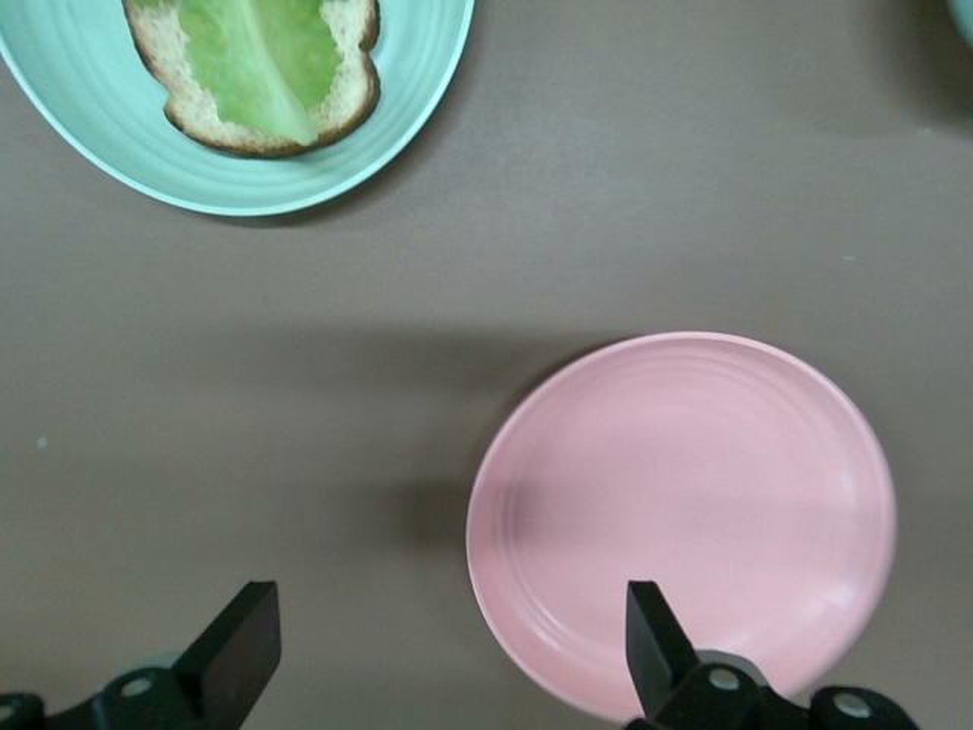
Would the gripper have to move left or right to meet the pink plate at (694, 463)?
Right
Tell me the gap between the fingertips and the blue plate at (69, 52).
10.8 in
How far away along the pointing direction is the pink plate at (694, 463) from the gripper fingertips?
5.0 in
